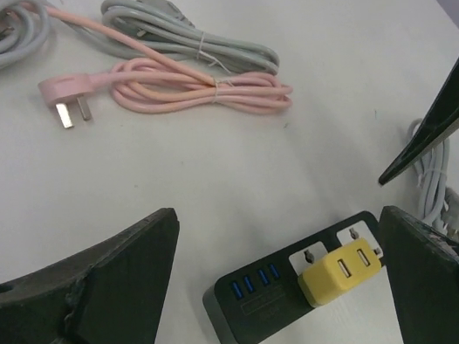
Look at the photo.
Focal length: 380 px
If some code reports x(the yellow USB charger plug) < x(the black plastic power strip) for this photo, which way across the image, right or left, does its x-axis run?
left
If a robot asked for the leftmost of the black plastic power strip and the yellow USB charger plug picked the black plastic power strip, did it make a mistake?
no
